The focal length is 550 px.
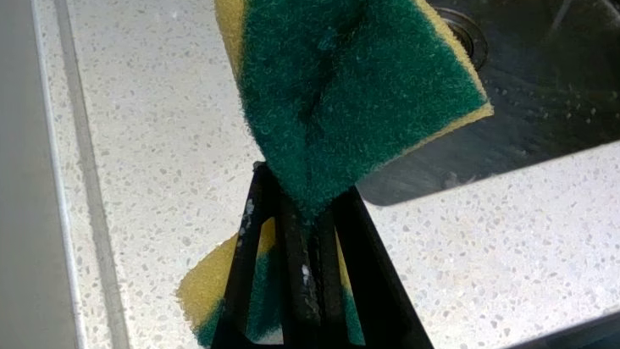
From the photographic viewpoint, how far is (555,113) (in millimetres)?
690

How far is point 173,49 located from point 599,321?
0.330 m

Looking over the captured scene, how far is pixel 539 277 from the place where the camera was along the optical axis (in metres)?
0.336

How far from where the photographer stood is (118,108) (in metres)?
0.376

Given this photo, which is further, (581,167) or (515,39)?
(515,39)

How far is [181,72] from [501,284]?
256 mm

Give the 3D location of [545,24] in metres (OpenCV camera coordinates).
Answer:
(0.301, -0.195, 0.759)

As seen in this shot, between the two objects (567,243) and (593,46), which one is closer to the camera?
(567,243)

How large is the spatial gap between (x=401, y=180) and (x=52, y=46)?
0.393m

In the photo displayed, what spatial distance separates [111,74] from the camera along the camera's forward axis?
1.281 feet

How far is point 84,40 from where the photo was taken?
0.402 m

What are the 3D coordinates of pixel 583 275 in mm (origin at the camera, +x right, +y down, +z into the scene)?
(159, 60, 339)

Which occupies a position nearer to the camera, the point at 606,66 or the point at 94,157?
the point at 94,157

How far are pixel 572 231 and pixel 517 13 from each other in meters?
0.492

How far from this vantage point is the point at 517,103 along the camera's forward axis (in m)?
0.692

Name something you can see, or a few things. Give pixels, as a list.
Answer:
- green-and-yellow sponge (351,68)

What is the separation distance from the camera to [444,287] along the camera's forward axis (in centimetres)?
32.8

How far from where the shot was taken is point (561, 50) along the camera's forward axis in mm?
741
